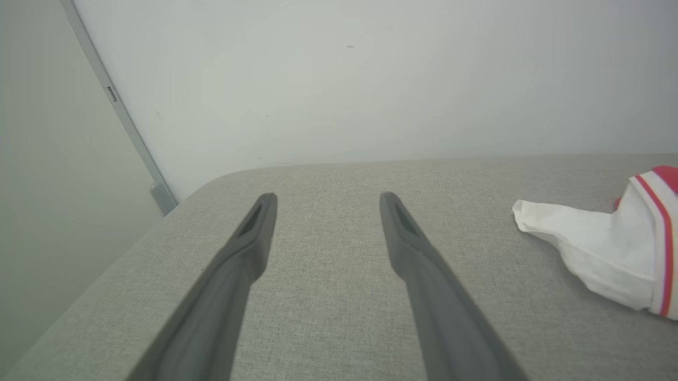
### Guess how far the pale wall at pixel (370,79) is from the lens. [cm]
52.0 cm

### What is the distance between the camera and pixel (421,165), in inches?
15.2 in

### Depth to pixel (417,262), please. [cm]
7.3 cm

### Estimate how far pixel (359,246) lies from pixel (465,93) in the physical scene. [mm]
416 mm

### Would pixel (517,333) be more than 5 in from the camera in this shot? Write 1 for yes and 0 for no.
1

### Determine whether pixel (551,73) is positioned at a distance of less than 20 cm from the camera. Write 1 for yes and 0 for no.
0

